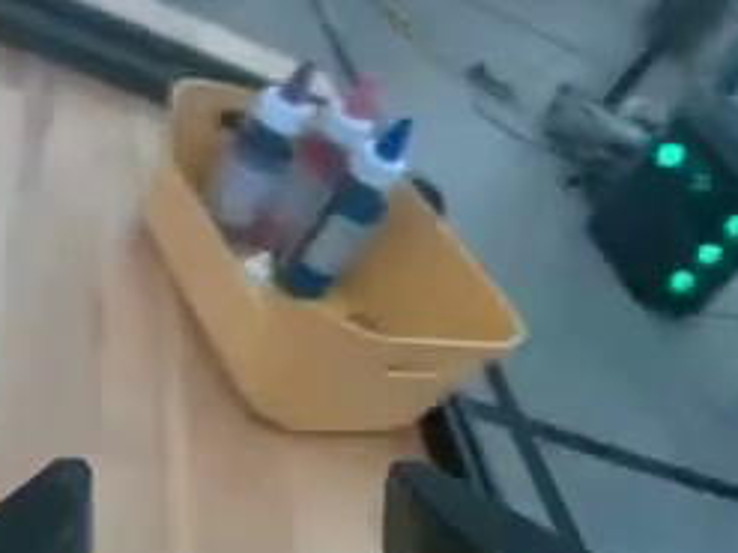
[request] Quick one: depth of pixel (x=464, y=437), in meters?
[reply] 0.513 m.
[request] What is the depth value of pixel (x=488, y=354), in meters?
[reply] 0.472 m.
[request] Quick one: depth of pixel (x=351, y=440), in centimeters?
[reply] 48.7 cm.
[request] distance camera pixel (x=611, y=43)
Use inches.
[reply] 159.2 in.
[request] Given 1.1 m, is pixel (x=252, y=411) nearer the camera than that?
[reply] Yes.
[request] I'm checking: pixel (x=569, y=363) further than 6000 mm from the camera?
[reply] No.
